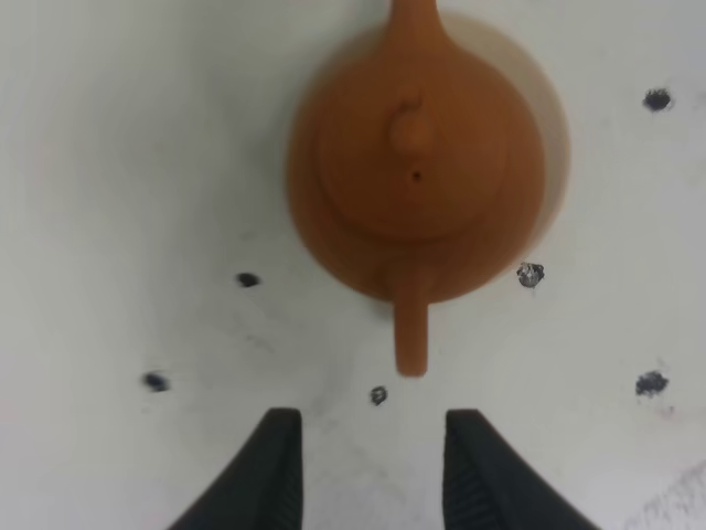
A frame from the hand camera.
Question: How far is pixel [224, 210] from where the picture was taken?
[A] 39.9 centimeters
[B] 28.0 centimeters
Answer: B

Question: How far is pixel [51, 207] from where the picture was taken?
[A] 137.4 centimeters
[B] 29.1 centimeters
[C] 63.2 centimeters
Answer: B

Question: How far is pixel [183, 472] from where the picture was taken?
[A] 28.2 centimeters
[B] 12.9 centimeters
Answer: A

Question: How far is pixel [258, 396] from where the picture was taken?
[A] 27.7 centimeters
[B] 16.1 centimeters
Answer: A

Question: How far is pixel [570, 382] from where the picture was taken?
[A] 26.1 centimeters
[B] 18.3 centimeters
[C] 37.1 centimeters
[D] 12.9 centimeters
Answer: A

